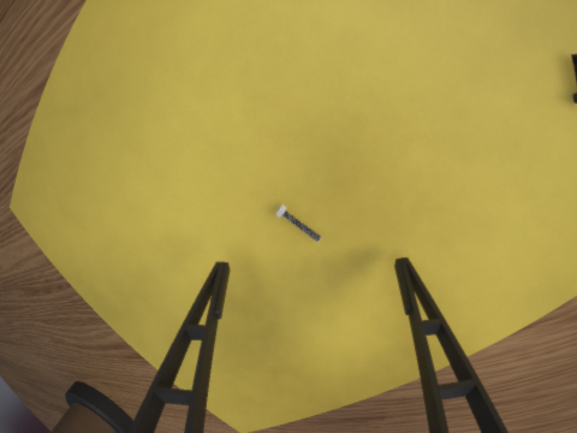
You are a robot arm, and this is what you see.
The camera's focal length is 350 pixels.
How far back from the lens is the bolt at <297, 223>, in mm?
135
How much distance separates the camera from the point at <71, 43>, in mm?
131
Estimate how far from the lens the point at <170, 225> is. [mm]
158
